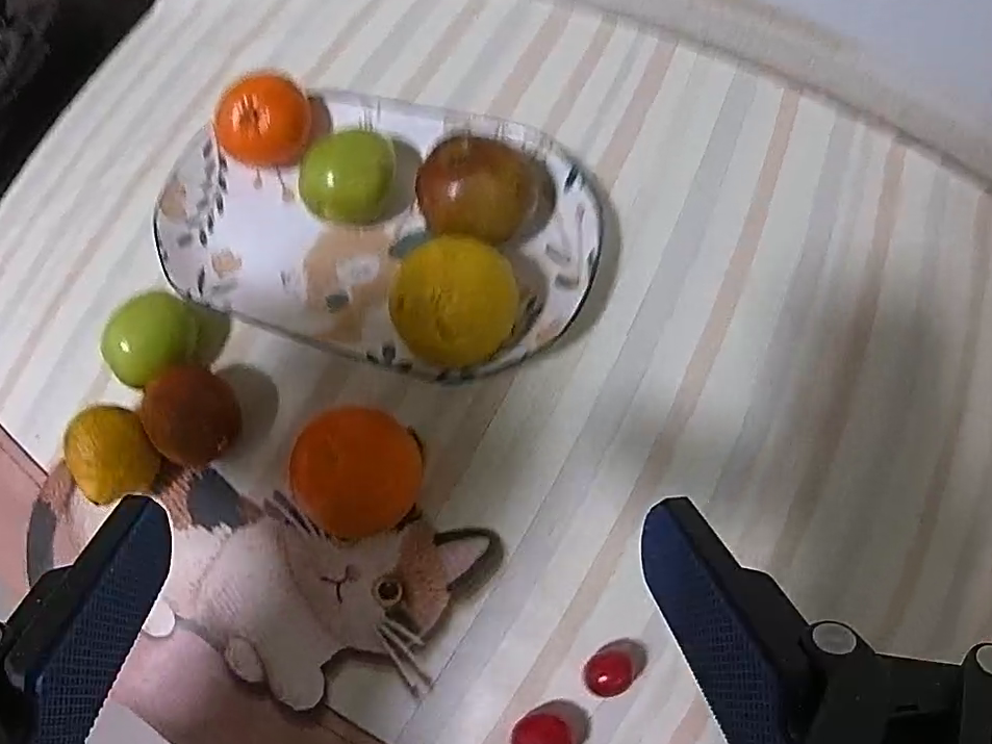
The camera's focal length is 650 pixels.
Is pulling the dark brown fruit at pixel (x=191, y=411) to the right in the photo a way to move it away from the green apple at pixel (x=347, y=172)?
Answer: no
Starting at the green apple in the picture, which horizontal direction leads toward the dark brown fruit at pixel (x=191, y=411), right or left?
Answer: left
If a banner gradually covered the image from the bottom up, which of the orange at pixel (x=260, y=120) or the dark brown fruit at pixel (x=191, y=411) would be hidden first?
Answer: the dark brown fruit
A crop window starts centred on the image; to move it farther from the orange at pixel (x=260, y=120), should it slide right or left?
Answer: right
